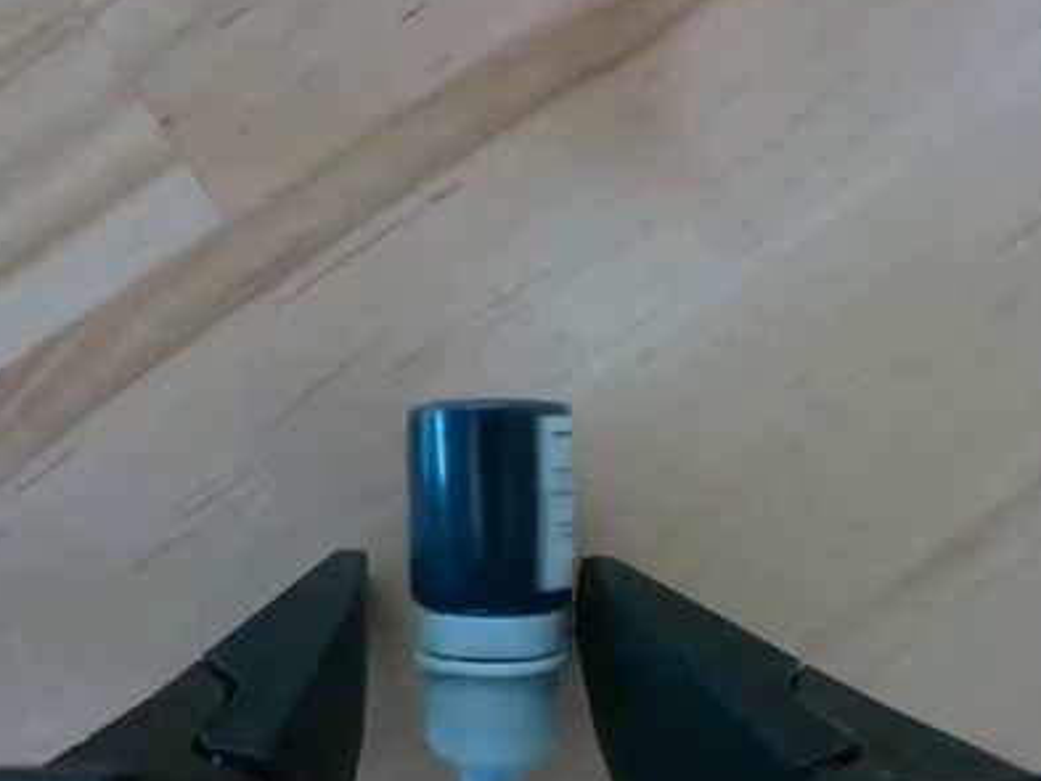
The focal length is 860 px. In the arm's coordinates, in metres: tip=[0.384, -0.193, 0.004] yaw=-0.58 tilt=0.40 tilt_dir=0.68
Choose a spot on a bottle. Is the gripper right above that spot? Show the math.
Bottle: pixel (488, 538)
Where the gripper would land: (488, 599)
Error right in the image: about -0.005 m
Error up in the image: about 0.009 m
Image right, in the arm's axes = (cos(yaw), sin(yaw)) = (cos(-0.58), sin(-0.58)) = (0.836, -0.548)
Image up, in the arm's axes = (-sin(yaw), cos(yaw)) = (0.548, 0.836)
Move = error right * image right + error up * image up = -0.005 * (0.836, -0.548) + 0.009 * (0.548, 0.836) = (0.001, 0.010) m
Target = tip + move = (0.384, -0.193) + (0.001, 0.010) = (0.385, -0.183) m
Distance to move = sqrt(0.001^2 + 0.010^2) = 0.010 m
Lined up (within 0.02 m)? 0.010 < 0.02, so yes
